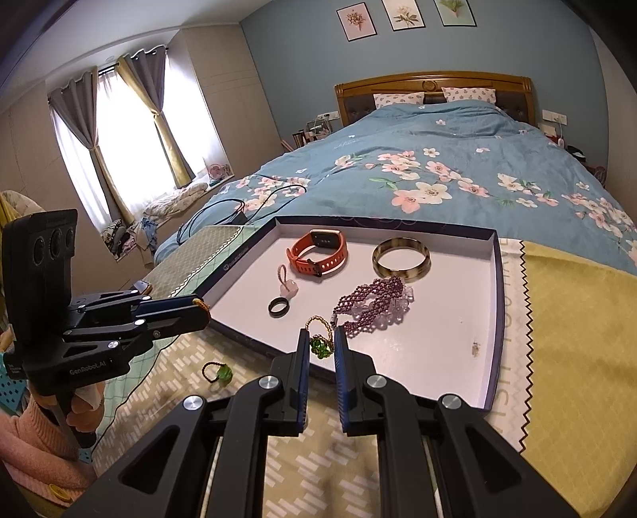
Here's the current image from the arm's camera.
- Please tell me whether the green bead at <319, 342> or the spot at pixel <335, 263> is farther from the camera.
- the spot at pixel <335, 263>
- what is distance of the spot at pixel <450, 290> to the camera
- about 20.3 cm
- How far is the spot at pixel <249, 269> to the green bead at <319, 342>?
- about 21.7 cm
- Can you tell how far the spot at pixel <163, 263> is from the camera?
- about 43.5 cm
